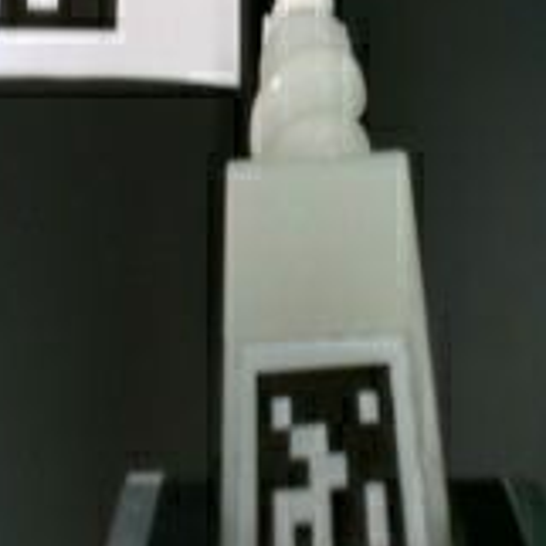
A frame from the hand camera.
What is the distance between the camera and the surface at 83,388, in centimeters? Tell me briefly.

Along the camera's viewing axis, the surface at 83,388 is 20.1 centimeters out.

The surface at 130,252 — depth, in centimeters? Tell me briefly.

Looking through the camera, the surface at 130,252 is about 20.7 centimeters away.

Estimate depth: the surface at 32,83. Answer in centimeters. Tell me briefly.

In this image, the depth of the surface at 32,83 is roughly 21.1 centimeters.

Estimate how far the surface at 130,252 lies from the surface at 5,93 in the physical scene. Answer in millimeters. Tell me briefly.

Between the surface at 5,93 and the surface at 130,252, the distance is 60 millimeters.

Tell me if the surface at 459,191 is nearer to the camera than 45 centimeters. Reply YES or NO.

YES

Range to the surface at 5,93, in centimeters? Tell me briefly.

From the viewpoint of this photo, the surface at 5,93 is 21.0 centimeters away.

